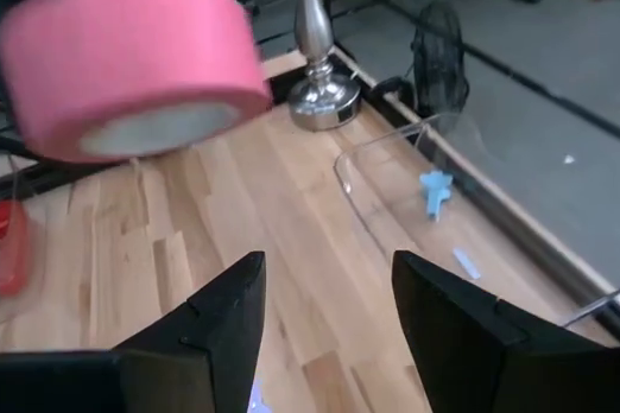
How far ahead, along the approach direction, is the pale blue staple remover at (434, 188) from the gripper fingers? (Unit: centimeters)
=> ~33.9 centimeters
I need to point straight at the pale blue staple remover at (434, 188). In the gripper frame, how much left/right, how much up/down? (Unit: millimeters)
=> 151 millimeters to the right, 93 millimeters down
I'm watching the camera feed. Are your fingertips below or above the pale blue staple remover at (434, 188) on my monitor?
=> below
